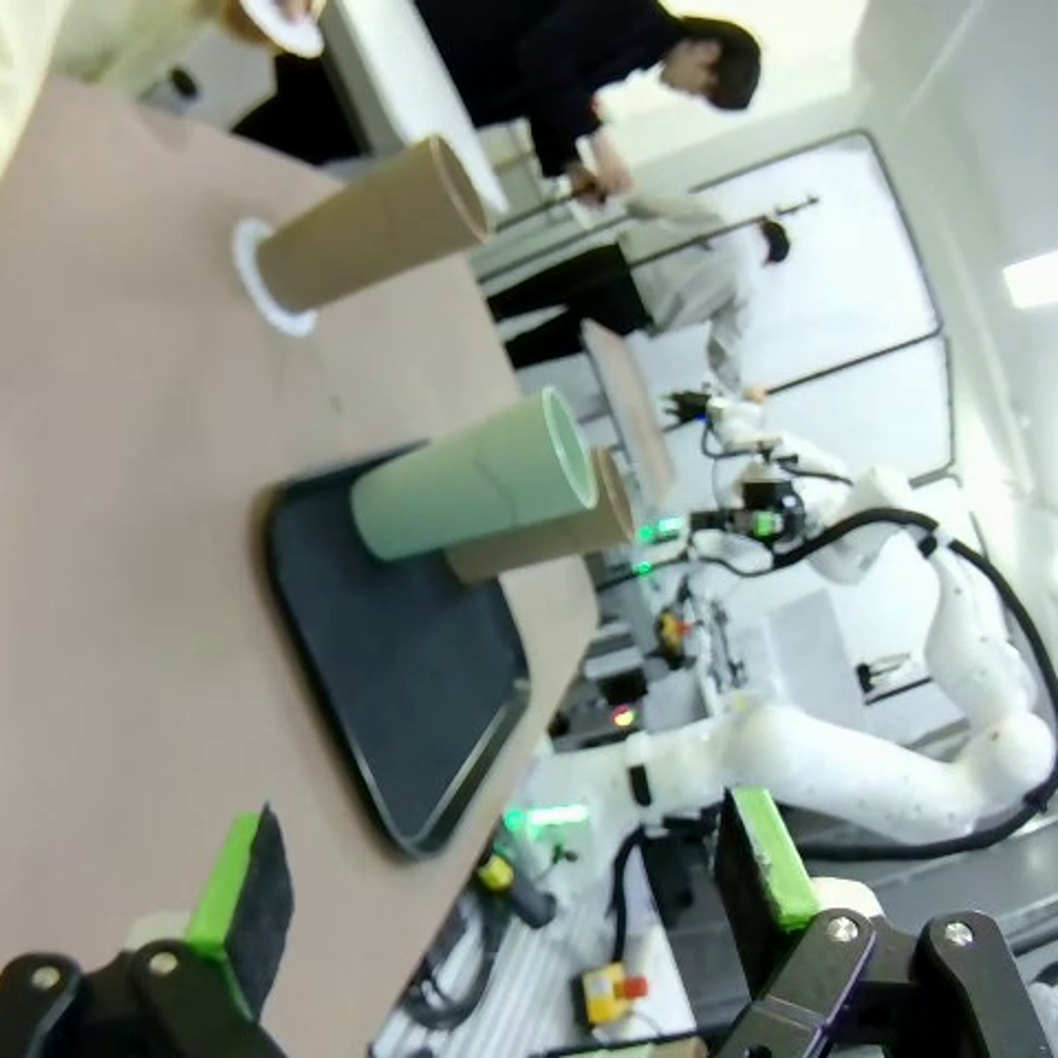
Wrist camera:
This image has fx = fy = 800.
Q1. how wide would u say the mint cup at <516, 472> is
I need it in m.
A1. 0.072

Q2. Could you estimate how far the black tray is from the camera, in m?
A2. 0.583

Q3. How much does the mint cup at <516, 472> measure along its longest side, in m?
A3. 0.173

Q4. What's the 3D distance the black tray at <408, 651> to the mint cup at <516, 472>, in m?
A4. 0.159

